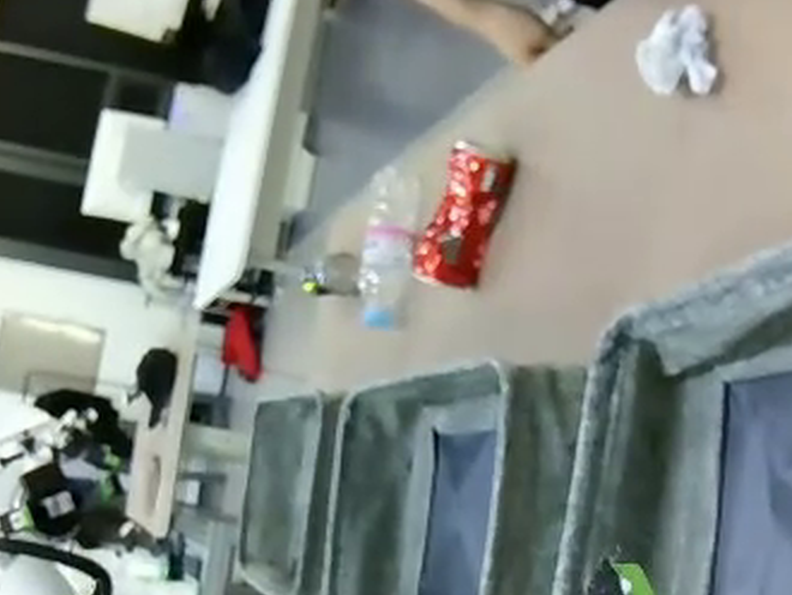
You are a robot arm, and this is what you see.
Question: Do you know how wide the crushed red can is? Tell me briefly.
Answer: Looks like 2.0 in.

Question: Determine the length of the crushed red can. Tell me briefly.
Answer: Best guess, 4.8 in.

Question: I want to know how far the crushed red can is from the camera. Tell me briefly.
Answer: Its depth is about 29.2 in.

